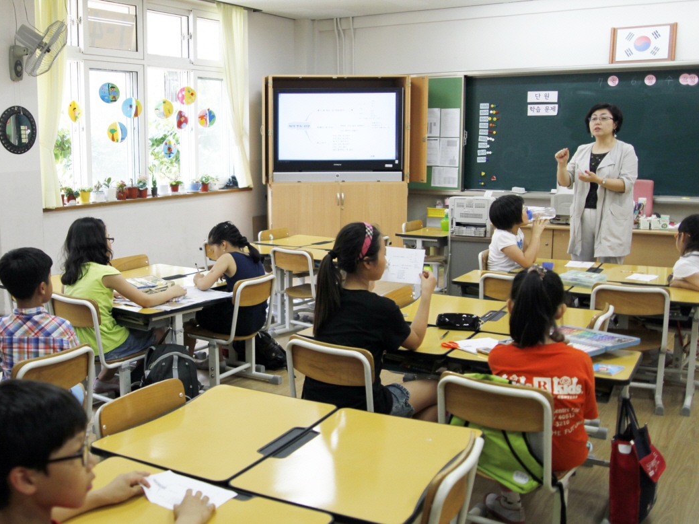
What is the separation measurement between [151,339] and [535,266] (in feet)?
7.41

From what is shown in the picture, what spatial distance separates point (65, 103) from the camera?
6139 millimetres

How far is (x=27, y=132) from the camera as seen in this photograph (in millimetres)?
5607

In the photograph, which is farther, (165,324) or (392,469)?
(165,324)

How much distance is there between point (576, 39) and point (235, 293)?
4.99 metres

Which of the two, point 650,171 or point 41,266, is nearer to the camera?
point 41,266

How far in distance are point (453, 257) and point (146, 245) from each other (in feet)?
9.98

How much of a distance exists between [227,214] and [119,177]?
1.40 m

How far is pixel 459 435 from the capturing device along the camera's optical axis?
6.21 ft

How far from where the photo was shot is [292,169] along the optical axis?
7.73 metres

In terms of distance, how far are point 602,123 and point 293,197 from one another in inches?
149

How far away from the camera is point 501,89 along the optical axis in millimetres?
7423

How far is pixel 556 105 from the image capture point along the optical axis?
23.5ft

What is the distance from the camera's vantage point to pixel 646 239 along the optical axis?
6141mm

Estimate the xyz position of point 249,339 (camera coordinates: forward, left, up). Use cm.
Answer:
(428, 62, -48)

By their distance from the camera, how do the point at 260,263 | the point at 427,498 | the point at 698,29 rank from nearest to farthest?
the point at 427,498 → the point at 260,263 → the point at 698,29

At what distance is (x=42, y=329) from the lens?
107 inches

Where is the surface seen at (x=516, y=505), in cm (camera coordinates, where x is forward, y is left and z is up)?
(258, -62, -91)

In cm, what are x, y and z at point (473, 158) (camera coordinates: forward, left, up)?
(770, -138, 115)

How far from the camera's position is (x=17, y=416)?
1.11 metres

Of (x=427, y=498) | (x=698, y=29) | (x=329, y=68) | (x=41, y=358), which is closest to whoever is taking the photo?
(x=427, y=498)

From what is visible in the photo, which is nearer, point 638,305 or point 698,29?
point 638,305

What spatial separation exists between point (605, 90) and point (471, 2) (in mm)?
1691
